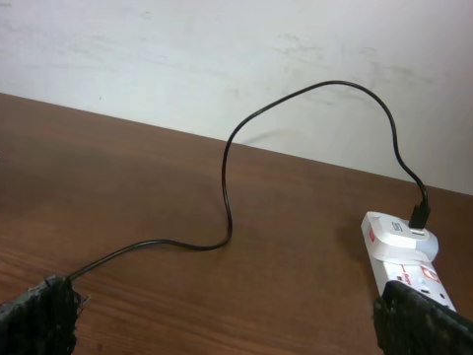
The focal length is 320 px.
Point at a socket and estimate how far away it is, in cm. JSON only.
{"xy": [399, 250], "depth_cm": 34.3}
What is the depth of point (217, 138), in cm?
64.4
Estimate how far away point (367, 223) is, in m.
0.399
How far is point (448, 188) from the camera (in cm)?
61.8
